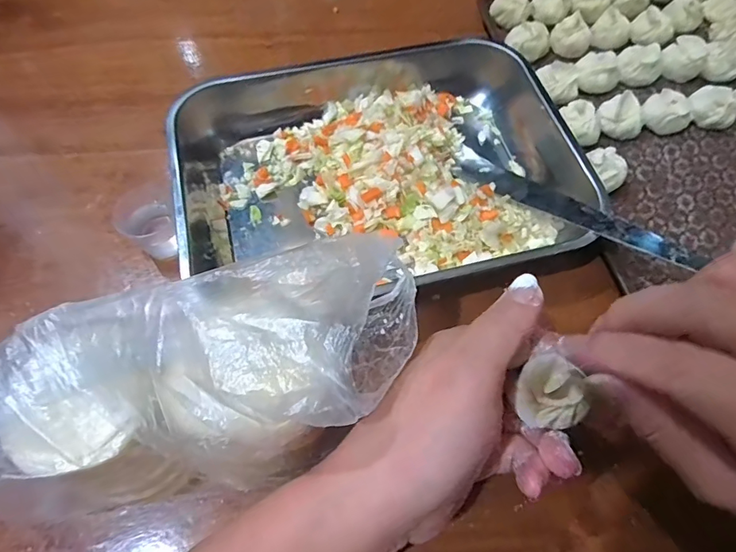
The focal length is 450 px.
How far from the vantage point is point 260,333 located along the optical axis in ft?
0.491

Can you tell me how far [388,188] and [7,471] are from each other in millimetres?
236

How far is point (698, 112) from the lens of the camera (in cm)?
33.7

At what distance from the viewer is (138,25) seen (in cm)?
41.4

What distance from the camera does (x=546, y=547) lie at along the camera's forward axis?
22.9 centimetres

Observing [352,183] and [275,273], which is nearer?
[275,273]

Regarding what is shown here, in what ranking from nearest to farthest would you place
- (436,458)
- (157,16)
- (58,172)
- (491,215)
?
(436,458), (491,215), (58,172), (157,16)

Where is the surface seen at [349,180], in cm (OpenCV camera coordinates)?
(-1.3, -6.5, 30.7)

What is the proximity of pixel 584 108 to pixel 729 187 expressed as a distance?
0.387 ft

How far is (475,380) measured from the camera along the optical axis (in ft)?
0.530

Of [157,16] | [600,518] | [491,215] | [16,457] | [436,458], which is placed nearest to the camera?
[436,458]

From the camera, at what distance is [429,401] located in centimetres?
16.3

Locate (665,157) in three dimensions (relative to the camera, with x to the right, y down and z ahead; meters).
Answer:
(0.220, -0.088, 0.335)

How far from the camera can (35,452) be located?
0.611ft

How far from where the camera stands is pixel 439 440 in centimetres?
15.9

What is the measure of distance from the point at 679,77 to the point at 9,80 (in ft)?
1.814

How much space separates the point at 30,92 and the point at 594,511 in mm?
504

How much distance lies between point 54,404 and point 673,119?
419 millimetres

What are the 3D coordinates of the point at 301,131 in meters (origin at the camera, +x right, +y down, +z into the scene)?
(-0.050, -0.108, 0.340)

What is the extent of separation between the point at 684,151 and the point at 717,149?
25mm

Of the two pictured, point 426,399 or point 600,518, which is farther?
point 600,518

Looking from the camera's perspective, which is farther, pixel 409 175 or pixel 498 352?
pixel 409 175

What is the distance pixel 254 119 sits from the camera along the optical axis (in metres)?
0.338
